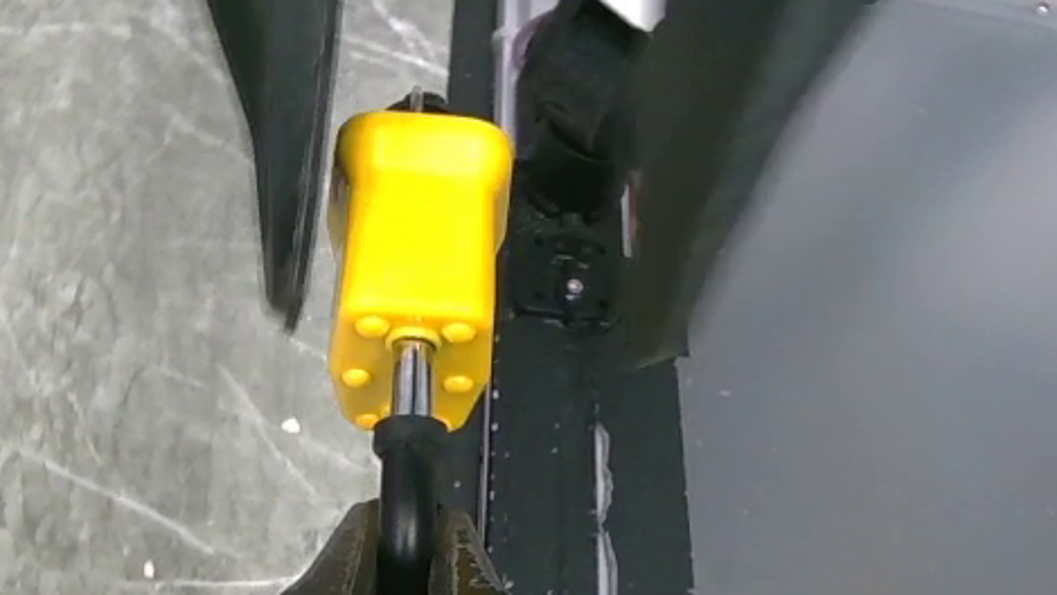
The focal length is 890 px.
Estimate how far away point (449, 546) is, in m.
0.12
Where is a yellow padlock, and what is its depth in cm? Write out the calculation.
Pixel: (422, 176)
Endpoints: (341, 264), (493, 281)
Apparent size = √((493 - 341)² + (281 - 264)²) = 153 px
Actual size ≈ 2.2 cm
Depth = focal length · actual size / apparent size = 890 · 2.2 / 153 = 12.8 cm
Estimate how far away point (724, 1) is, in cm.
13.3
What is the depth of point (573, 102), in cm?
46.6
